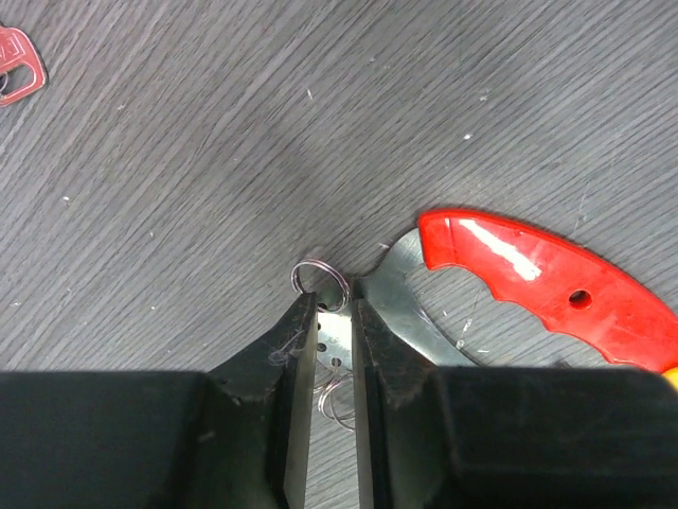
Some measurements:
Looking through the camera, pixel column 399, row 314 is about 0.153 m away.
As the crow flies, pixel column 262, row 257 to pixel column 399, row 314 is 0.055 m.
Measured from the camera, the farther of pixel column 22, row 416 and pixel column 228, row 336 is pixel column 228, row 336.
